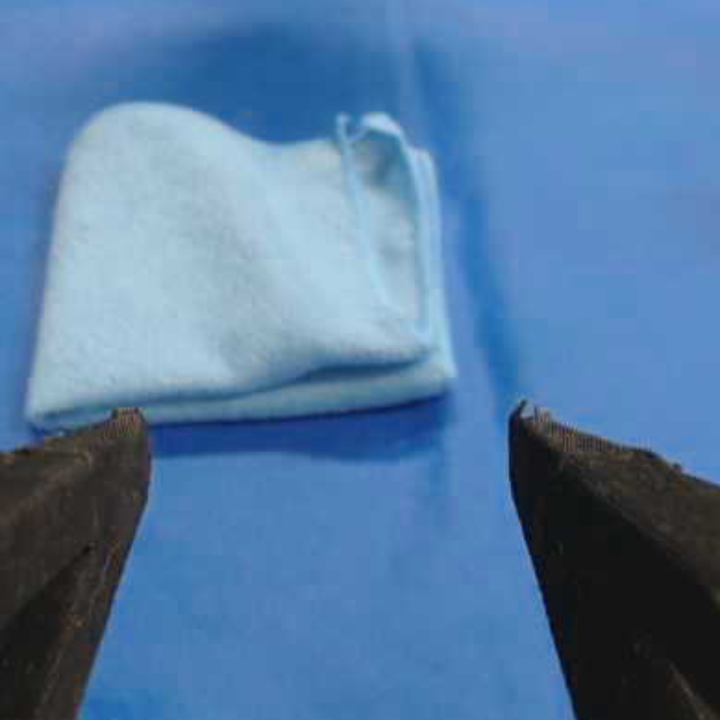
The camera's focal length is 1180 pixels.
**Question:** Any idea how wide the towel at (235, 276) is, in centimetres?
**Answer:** 15.1 cm.

